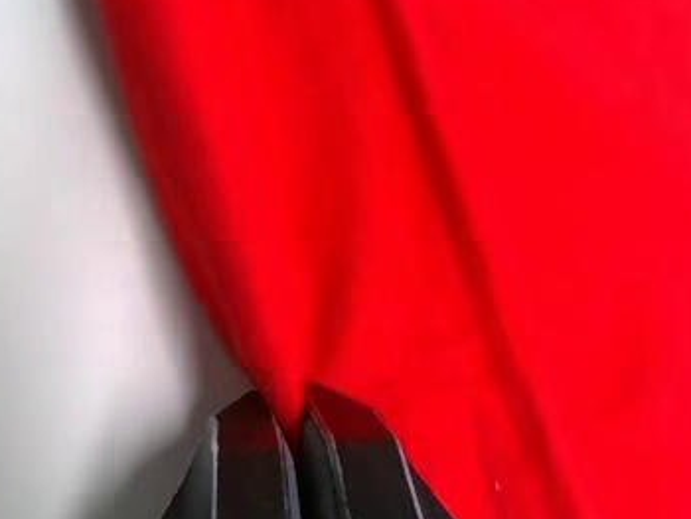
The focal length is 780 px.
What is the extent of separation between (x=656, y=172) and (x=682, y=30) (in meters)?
0.04

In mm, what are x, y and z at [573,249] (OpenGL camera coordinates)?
(33, 1, -122)

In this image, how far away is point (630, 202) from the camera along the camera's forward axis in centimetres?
12.9

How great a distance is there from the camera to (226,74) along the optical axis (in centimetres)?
11.0

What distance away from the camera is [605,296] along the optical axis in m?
0.12

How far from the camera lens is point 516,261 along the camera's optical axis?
11.6cm

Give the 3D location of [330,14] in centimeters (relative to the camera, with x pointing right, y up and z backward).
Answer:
(-0.3, 3.7, -12.3)

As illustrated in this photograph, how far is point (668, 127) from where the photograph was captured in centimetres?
13.9

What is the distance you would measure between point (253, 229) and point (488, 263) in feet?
0.11

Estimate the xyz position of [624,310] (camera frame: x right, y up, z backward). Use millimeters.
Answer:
(40, -8, -120)

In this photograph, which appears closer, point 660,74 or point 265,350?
point 265,350

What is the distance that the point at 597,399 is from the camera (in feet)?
0.36

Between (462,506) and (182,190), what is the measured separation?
2.13 inches

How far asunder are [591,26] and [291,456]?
102 millimetres

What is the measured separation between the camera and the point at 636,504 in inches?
4.17

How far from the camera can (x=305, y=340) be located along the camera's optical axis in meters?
0.10

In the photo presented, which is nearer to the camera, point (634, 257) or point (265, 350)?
point (265, 350)

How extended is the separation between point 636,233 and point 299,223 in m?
0.06

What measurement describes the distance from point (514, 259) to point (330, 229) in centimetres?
2.8

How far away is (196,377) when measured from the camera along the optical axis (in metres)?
0.10
